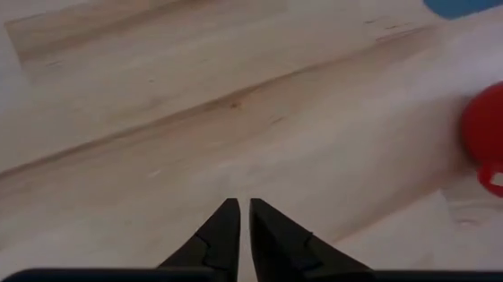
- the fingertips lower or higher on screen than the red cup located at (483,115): lower
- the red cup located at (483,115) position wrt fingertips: 211 mm to the right, 12 mm up, 145 mm forward
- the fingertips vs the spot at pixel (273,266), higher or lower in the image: higher
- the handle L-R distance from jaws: 213 mm to the right
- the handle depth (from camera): 237 mm
